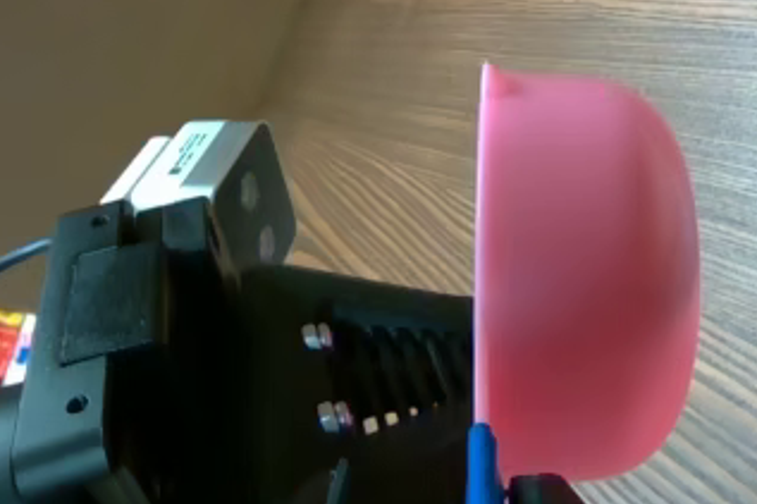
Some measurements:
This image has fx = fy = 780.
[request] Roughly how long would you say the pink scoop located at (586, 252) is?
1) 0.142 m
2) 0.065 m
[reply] 2
